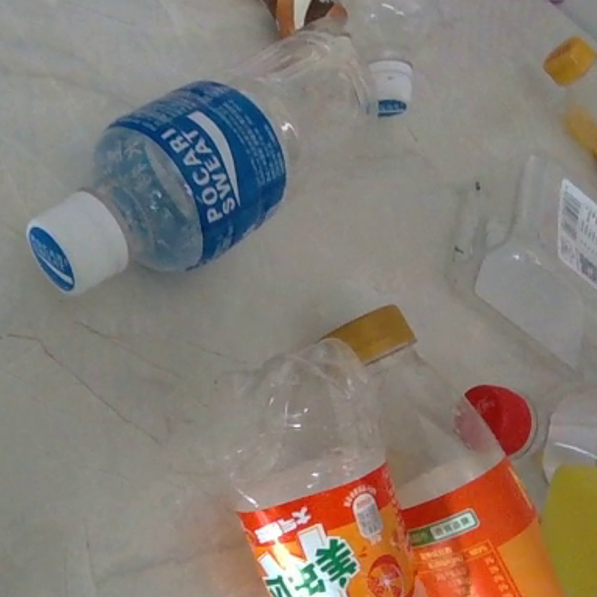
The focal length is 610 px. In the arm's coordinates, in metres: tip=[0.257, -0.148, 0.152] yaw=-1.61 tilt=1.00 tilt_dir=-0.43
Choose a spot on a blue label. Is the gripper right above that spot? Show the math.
Blue label: at (217, 136)
Going straight down, the gripper lands at: (25, 531)
Error right in the picture ≈ 0.033 m
Error up in the picture ≈ 0.125 m
Picture right, in the arm's axes = (cos(yaw), sin(yaw)) = (cos(-1.61), sin(-1.61)) = (-0.039, -0.999)
Picture up, in the arm's axes = (-sin(yaw), cos(yaw)) = (0.999, -0.039)
Move = error right * picture right + error up * picture up = 0.033 * (-0.039, -0.999) + 0.125 * (0.999, -0.039) = (0.124, -0.038) m
Target = tip + move = (0.257, -0.148) + (0.124, -0.038) = (0.381, -0.186) m
Length of the move = sqrt(0.124^2 + (-0.038)^2) = 0.130 m
Lined up (within 0.02 m)? 0.130 >= 0.02, so no
